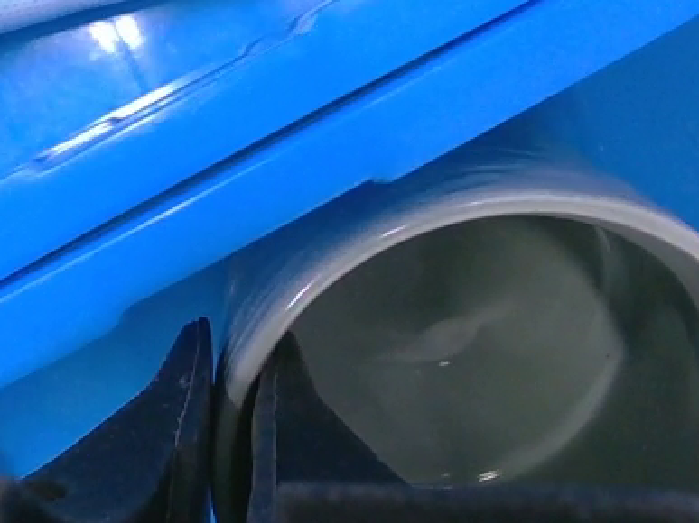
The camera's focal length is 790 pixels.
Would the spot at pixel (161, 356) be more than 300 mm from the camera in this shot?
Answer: nope
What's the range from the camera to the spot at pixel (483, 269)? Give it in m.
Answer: 0.175 m
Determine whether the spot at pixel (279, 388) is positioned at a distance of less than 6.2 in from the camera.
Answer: yep
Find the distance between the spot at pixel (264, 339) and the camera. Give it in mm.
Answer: 113 mm
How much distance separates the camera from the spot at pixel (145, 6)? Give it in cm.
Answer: 18.9 cm
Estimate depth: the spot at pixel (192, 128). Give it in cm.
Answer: 9.2 cm
